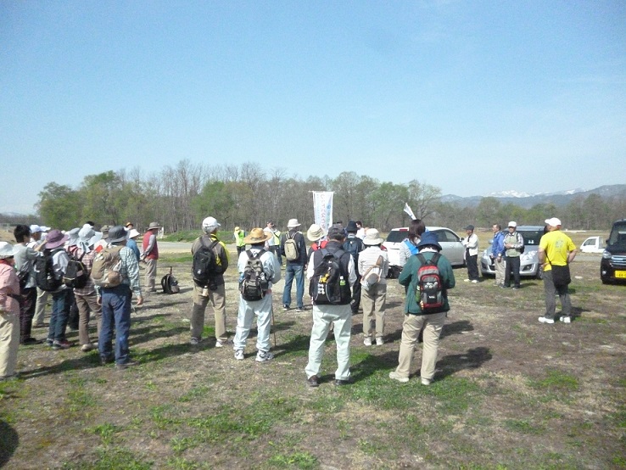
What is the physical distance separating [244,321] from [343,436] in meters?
2.59

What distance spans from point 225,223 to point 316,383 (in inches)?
2290

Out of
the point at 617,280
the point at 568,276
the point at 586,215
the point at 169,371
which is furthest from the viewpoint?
the point at 586,215

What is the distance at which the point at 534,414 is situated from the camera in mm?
4582

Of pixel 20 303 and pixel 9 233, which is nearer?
pixel 20 303

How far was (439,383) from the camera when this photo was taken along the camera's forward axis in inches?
215

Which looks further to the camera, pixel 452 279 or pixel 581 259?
pixel 581 259

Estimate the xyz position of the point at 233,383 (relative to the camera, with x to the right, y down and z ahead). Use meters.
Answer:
(-1.01, 1.89, 5.58)

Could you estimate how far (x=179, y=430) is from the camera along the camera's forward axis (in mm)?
4309

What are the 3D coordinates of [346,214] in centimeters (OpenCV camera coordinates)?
(502, -311, 6544)

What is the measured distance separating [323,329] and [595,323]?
20.5 ft

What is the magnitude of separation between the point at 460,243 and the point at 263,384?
14183 mm

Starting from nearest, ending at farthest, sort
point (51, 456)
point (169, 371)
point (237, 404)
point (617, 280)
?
point (51, 456), point (237, 404), point (169, 371), point (617, 280)

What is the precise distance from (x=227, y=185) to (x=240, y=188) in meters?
2.25

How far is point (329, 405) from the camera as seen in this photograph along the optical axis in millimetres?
4855

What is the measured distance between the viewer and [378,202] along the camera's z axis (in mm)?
65562

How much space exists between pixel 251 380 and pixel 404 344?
6.64 ft

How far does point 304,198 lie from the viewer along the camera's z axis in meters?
61.1

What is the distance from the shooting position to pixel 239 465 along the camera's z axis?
3.69m

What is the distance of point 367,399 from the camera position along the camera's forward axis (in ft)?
16.4

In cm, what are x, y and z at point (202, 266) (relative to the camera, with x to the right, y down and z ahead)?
(-170, 49, 669)

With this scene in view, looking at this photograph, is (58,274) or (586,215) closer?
(58,274)

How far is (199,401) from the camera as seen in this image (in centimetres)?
500
